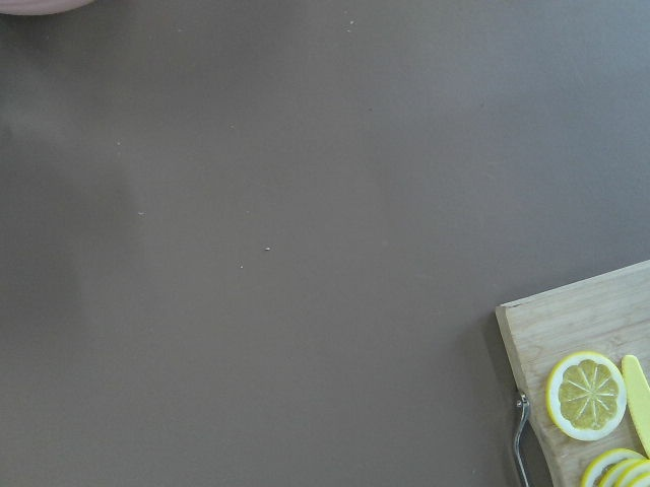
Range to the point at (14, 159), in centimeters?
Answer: 31.9 centimeters or so.
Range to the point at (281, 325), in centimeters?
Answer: 32.3 centimeters or so.
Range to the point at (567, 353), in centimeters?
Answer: 32.3 centimeters or so.
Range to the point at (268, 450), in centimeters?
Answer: 31.1 centimeters or so.
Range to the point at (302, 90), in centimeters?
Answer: 34.6 centimeters or so.
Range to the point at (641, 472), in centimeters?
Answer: 30.5 centimeters or so.
